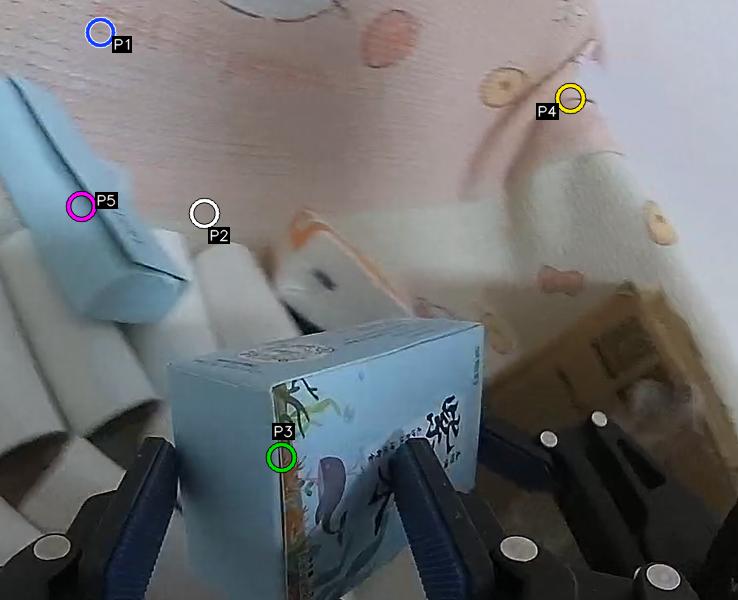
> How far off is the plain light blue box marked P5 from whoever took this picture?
7.2 in.
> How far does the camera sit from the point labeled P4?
22.3 in.
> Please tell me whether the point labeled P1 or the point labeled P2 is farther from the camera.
The point labeled P2.
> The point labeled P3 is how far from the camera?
4.0 in.
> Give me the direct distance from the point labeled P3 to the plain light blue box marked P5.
5.8 in.
